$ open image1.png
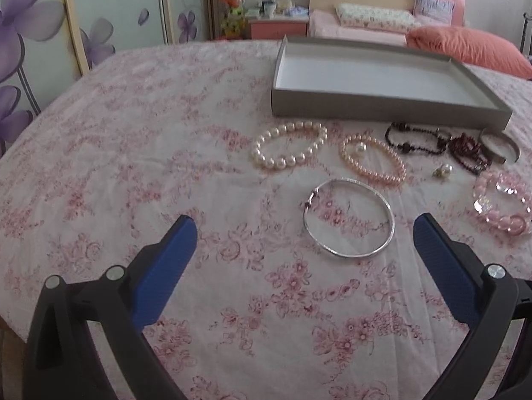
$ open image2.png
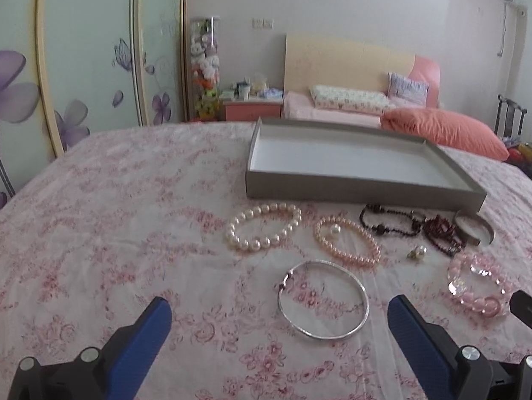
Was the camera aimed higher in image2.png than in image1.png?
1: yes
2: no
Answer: 1: yes
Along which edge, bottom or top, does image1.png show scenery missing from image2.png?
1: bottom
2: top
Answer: 1: bottom
